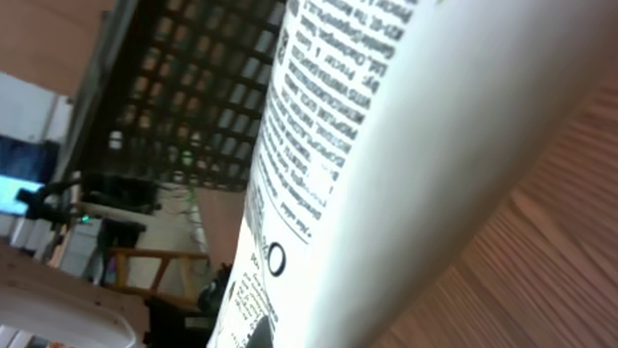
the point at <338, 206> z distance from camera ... 2.4 in
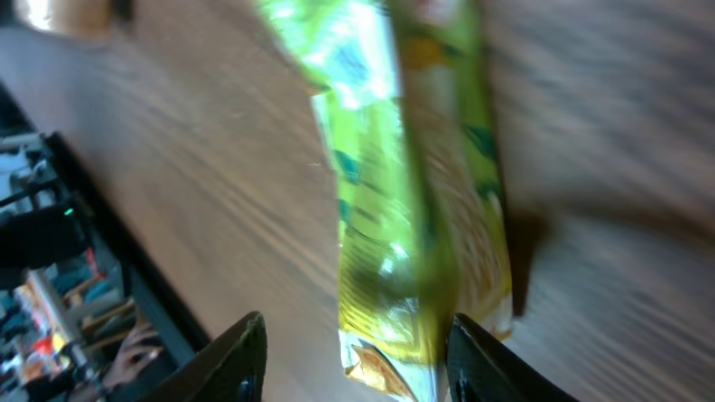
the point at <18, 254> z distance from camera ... 14.2 in
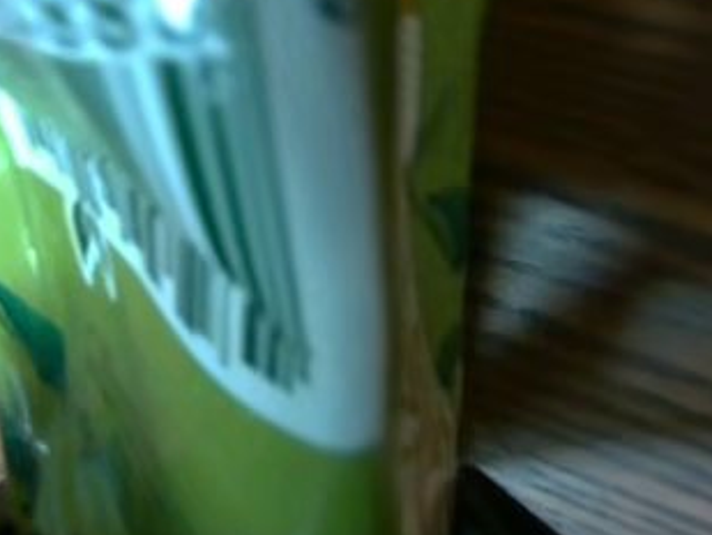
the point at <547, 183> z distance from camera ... 3.1 in
